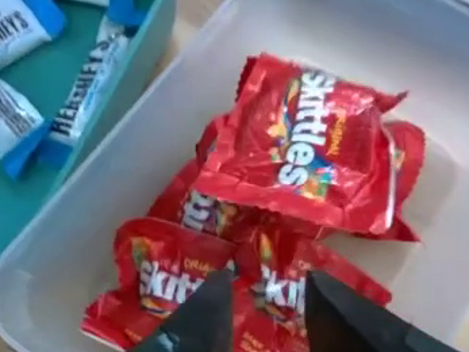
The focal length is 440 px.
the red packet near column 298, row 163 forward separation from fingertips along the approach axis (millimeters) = 68
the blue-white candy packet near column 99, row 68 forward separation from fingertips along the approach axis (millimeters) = 123
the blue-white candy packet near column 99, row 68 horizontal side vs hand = left
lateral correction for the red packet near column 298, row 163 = right
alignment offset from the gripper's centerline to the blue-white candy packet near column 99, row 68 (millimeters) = left 75, up 50
